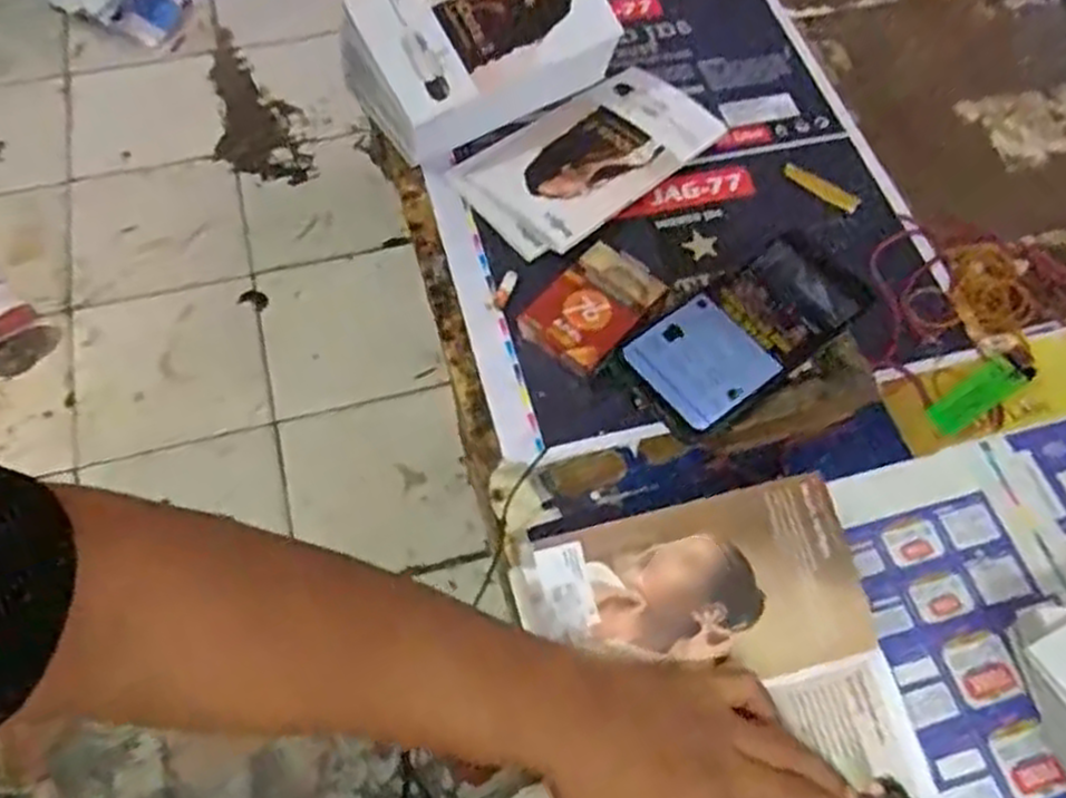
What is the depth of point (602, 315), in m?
0.547
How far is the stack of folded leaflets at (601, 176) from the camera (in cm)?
63.6
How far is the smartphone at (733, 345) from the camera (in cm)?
51.4
